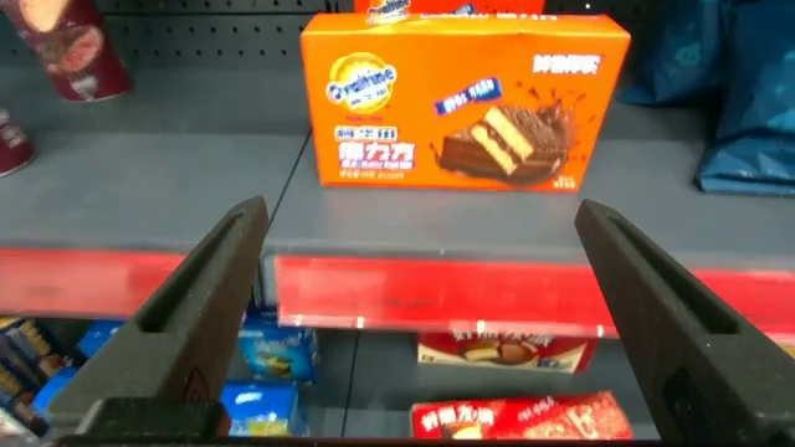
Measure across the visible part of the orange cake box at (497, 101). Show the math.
Physical size ≈ 17.5 cm
Edge pixels: (308, 97), (606, 104)
Apparent size = √((606 − 308)² + (104 − 97)²) = 298 px
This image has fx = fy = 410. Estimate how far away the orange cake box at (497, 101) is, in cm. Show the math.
Distance = focal length × physical size ÷ apparent size = 410 × 17.5 ÷ 298 = 24.1 cm
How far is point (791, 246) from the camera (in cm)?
22.6
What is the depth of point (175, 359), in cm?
6.9
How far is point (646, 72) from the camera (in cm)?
36.6
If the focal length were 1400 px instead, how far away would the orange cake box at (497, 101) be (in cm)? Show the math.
Distance = focal length × physical size ÷ apparent size = 1400 × 17.5 ÷ 298 = 82.2 cm
